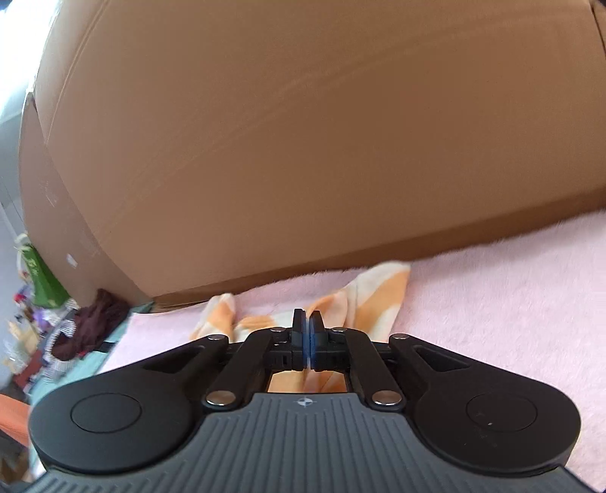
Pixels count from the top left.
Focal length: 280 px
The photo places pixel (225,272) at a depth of 31.8 cm.
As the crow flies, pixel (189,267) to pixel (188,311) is 6.9 cm.
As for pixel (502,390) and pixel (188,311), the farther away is pixel (188,311).
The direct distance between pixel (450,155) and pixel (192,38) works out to 20.0 cm.
